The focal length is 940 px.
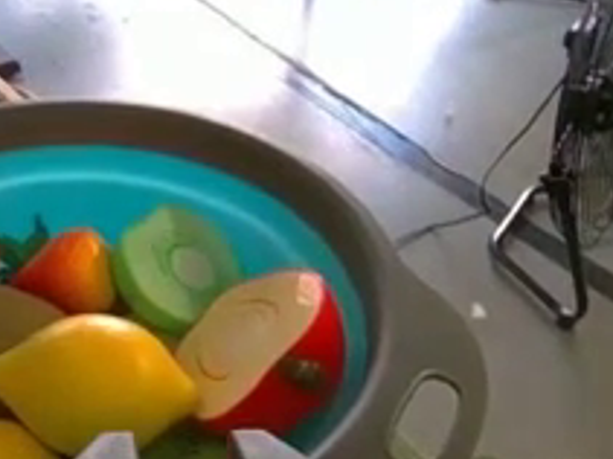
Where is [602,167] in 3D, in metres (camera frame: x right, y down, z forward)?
(0.552, -0.114, 1.980)

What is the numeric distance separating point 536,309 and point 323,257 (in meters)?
1.72

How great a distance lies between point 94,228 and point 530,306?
5.624 feet

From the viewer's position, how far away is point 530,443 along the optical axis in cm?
168.3

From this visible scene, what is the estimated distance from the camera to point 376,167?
232.5cm

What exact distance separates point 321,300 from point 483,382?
49 mm

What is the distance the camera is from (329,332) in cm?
27.6

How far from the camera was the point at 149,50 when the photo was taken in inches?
106.09

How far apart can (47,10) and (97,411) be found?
2785 mm

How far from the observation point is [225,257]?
33.7 cm

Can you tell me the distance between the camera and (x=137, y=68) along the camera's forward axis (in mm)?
2607

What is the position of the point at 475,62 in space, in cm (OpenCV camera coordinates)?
(44.4, -45.6, 280.2)

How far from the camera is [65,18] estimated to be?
282.0 cm

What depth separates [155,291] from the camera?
0.31 m

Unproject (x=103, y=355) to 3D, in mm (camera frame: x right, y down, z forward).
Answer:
(-58, 36, 264)

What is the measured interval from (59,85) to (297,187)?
2.29 metres

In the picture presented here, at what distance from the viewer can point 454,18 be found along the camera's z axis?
301.4 cm

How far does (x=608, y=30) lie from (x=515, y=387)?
67.4 cm
